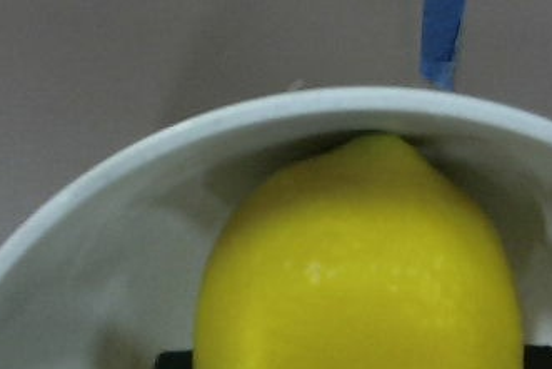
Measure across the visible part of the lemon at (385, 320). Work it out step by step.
Real span ~ 6.0 cm
Edges: (197, 320), (519, 320)
Apparent span = 519 - 197 = 322 px
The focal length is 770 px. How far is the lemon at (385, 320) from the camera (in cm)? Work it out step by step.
Distance from the camera = focal length * real span / apparent span = 770 * 6.0 / 322 = 14.3 cm
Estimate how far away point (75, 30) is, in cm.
19.2
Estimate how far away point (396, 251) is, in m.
0.139
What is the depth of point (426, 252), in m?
0.139
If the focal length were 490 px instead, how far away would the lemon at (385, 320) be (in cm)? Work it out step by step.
Distance from the camera = focal length * real span / apparent span = 490 * 6.0 / 322 = 9.1 cm
